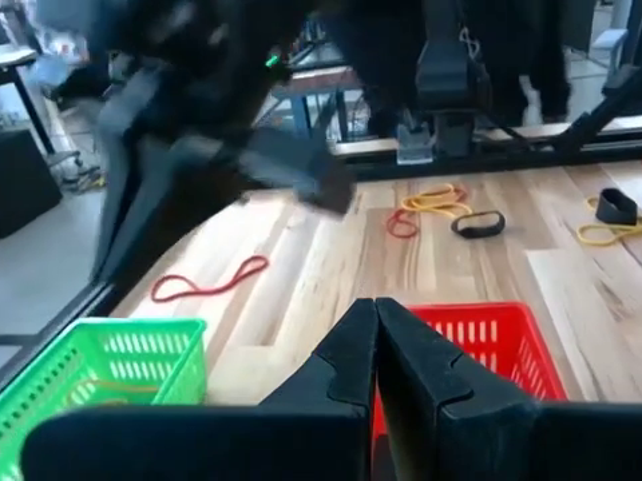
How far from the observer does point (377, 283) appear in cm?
40.9

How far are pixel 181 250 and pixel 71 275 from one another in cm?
221.6

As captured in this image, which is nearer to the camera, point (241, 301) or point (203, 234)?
point (241, 301)

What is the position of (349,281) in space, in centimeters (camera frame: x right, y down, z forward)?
(2.8, 4.0, 42.1)

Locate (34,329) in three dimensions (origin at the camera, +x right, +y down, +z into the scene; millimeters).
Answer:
(-1303, 405, 2005)

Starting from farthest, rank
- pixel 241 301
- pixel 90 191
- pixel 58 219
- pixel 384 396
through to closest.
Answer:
1. pixel 90 191
2. pixel 58 219
3. pixel 241 301
4. pixel 384 396

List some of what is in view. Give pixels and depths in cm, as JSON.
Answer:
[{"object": "red basket", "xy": [496, 340], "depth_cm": 27.8}]

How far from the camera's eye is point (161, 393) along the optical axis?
25.3 centimetres

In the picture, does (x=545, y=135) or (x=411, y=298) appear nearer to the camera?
(x=411, y=298)

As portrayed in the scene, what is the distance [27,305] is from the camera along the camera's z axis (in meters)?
2.203

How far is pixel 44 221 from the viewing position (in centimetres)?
317.7

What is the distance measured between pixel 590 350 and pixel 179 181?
294 mm

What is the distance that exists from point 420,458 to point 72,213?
3662mm

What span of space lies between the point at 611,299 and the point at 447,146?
32.2 cm

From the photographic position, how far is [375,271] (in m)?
0.428

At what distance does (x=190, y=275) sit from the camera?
0.478 metres

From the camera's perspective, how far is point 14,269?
101.21 inches

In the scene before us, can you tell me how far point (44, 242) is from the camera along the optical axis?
112.21 inches
